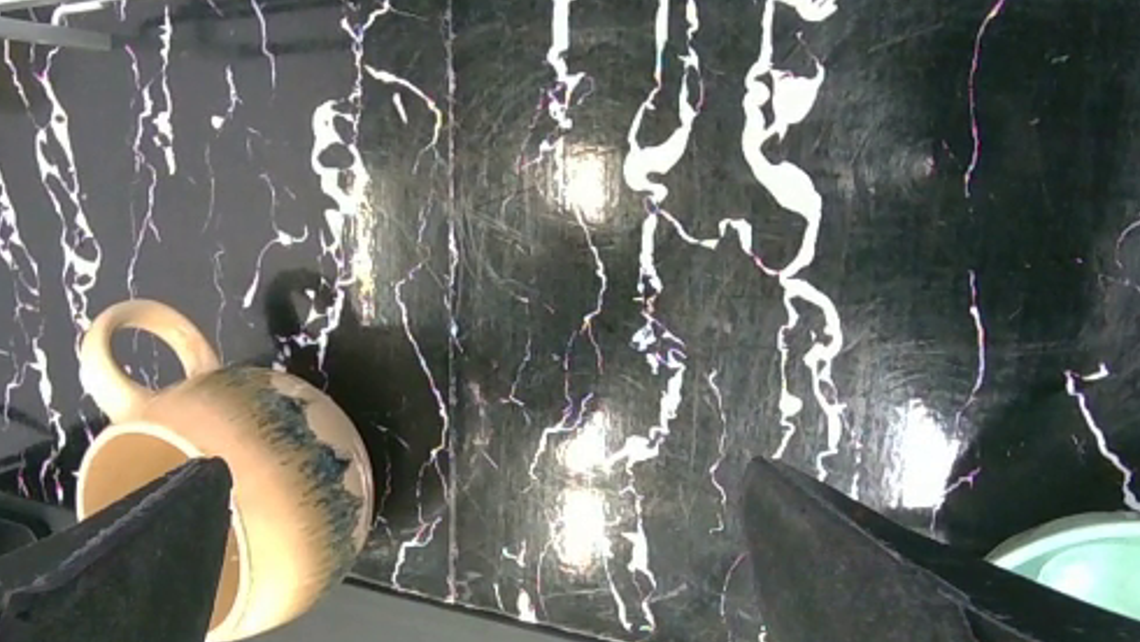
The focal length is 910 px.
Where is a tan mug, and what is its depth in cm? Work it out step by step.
Position in the image: (289, 445)
Opposite edges: (85, 337), (332, 584)
Span in pixels = √((332 − 85)² + (584 − 337)²) = 349 px
Actual span ≈ 13.0 cm
Depth = focal length × actual span ÷ span in pixels = 910 × 13.0 ÷ 349 = 33.9 cm
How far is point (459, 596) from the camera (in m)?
0.378
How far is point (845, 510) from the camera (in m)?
0.113
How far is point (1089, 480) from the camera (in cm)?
26.6
